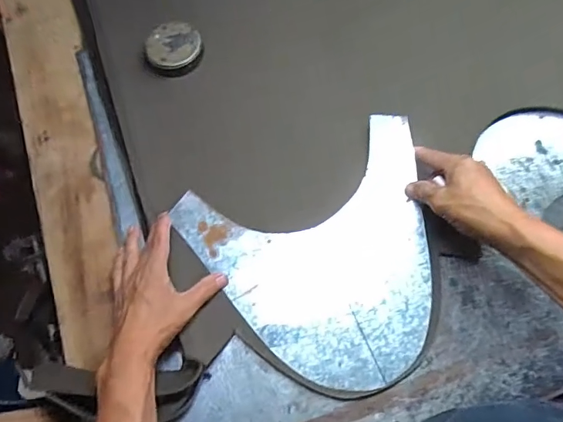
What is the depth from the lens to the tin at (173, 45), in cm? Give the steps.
Opposite edges: (143, 48), (203, 48)
True size parallel to the image plane ≈ 8.3 cm
Size in pixels = 203 - 143 = 60 px
Focal length ≈ 440 px
Depth = focal length × true size / size in pixels = 440 × 8.3 / 60 = 60.9 cm
